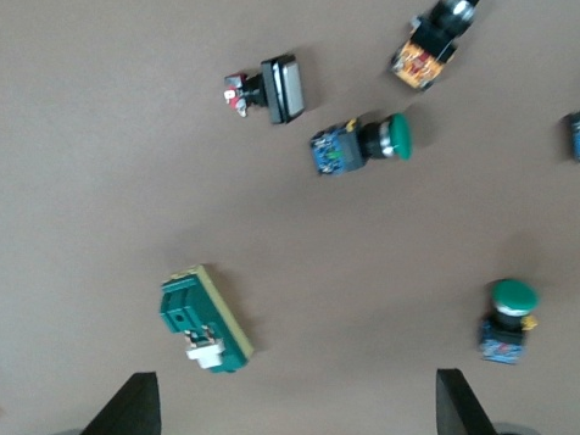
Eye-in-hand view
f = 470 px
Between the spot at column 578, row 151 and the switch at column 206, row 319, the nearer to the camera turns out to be the spot at column 578, row 151.
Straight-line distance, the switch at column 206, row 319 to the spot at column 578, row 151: 0.369m.
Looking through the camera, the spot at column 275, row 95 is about 0.365m away.
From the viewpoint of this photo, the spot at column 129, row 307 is 0.562m away.
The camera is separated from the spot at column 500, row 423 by 0.495m.
